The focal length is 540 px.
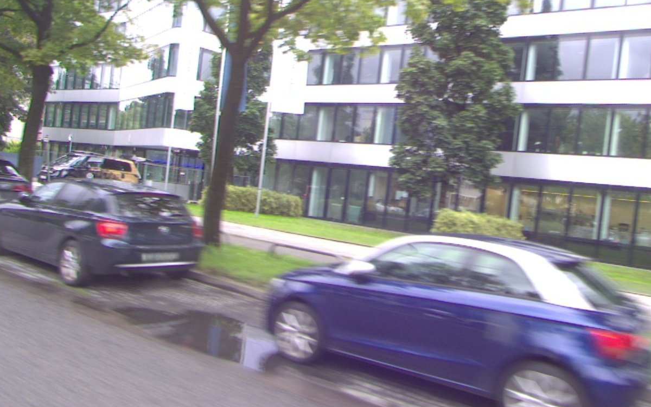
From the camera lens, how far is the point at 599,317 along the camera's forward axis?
12.1 feet

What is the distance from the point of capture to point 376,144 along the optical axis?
2970 cm

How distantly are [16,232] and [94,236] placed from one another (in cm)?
233

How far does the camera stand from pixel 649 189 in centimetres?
2084

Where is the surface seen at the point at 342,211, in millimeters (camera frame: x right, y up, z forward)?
(1047, -442, 31734)

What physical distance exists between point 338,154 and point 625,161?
50.7ft

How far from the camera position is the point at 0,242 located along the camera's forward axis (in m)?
9.47

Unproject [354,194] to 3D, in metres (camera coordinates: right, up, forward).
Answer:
(1.97, 0.59, 35.39)

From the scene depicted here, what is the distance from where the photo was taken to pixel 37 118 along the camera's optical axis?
15.3 m

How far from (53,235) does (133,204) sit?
4.16 feet

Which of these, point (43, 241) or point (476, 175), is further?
point (476, 175)

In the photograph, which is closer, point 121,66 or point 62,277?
point 62,277

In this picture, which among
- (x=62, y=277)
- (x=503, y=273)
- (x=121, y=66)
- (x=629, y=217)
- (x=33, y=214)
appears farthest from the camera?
(x=629, y=217)

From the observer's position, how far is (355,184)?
3542 cm

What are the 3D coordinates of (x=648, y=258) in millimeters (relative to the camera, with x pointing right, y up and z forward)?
(13461, -2175, 20780)

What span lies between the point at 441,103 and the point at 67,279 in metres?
16.9

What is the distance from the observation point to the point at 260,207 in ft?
95.6

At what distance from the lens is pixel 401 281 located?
15.3 ft

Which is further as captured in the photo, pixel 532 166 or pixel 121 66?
pixel 532 166

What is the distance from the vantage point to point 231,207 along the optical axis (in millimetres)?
27750

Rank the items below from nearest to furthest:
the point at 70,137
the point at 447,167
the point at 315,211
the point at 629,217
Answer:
1. the point at 447,167
2. the point at 629,217
3. the point at 315,211
4. the point at 70,137

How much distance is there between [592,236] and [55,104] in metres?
47.5

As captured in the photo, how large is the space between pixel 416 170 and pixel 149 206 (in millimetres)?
14770
